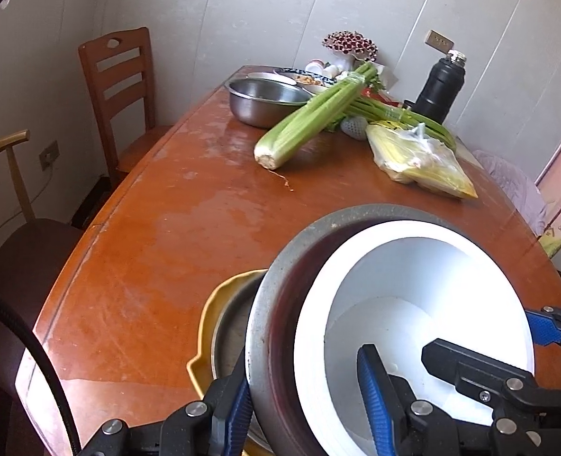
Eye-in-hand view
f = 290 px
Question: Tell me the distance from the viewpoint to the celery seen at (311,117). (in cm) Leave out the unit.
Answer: 40.6

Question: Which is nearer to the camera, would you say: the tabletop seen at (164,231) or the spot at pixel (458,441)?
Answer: spot at pixel (458,441)

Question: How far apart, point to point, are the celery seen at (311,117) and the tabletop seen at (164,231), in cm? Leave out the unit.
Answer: 26.1

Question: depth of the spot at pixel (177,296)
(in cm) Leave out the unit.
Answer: 22.9

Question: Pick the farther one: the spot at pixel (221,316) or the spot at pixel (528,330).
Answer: spot at pixel (221,316)

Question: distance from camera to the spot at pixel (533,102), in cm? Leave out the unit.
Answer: 95.7

